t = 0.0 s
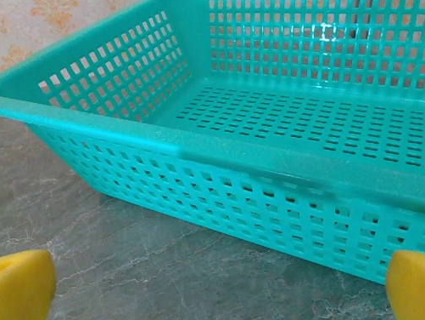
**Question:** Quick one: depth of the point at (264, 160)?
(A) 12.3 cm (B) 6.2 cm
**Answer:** (A)

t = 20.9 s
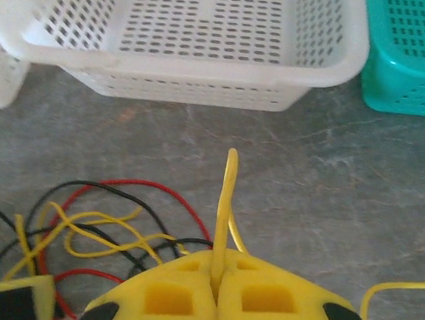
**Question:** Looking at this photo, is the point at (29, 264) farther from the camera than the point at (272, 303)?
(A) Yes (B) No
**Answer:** (A)

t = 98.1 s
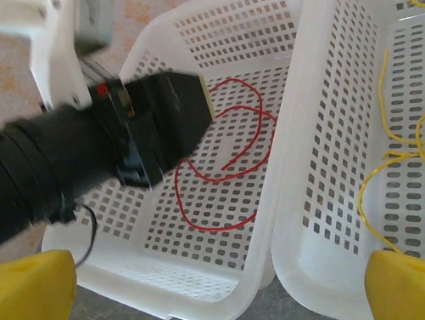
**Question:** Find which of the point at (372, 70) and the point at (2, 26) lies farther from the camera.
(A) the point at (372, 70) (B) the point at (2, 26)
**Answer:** (A)

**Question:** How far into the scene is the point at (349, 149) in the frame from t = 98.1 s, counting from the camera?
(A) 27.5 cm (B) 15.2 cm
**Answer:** (A)

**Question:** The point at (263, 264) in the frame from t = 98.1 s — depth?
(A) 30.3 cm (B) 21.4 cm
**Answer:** (B)

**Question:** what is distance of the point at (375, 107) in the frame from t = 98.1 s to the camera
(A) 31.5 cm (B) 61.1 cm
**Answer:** (A)

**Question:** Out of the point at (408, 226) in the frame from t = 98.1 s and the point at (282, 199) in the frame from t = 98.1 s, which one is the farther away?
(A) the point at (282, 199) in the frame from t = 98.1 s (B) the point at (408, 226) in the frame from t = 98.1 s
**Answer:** (B)

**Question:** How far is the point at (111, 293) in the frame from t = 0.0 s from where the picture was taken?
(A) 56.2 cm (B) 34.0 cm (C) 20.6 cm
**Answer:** (C)

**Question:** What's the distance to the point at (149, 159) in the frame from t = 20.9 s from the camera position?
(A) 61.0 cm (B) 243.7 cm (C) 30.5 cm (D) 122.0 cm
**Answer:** (C)

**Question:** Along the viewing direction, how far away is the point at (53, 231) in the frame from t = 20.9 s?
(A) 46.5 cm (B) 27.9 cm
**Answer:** (B)

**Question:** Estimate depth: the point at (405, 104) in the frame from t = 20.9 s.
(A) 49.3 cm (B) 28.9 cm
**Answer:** (B)

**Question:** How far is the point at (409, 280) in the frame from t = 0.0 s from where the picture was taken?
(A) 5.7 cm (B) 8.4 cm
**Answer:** (B)

